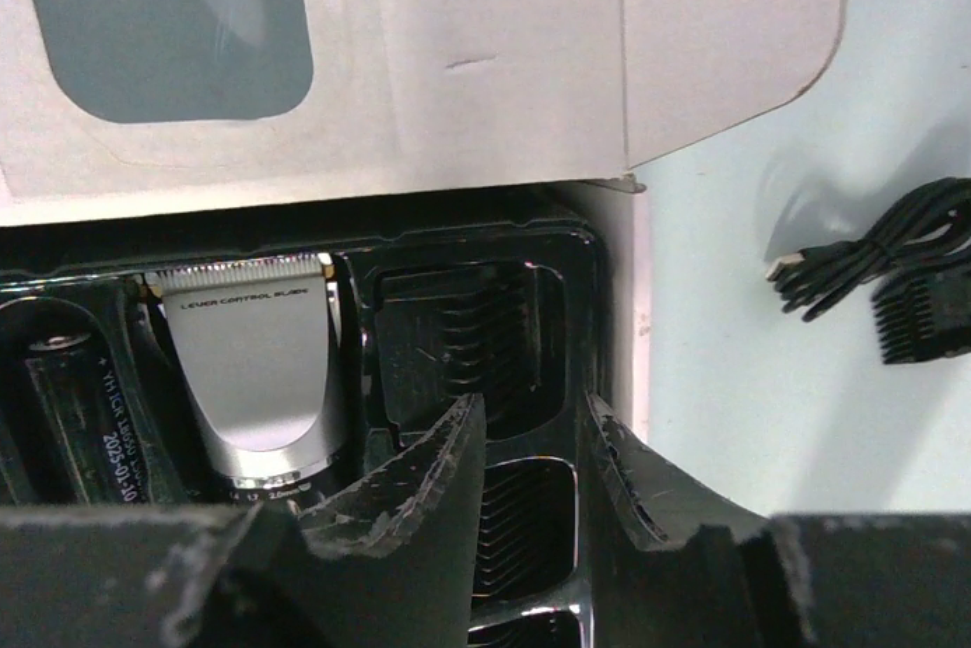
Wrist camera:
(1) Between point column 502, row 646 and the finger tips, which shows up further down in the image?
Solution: Point column 502, row 646
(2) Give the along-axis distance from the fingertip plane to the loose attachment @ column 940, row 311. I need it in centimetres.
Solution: 10.6 centimetres
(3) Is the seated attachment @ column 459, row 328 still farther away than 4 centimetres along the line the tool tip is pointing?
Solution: No
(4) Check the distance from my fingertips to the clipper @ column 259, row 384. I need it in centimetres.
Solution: 6.9 centimetres
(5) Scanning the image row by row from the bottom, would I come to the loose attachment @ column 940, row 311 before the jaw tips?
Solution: No
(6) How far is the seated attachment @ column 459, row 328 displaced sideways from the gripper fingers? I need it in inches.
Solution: Left by 0.7 inches
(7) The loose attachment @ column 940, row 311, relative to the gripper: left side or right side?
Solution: Right
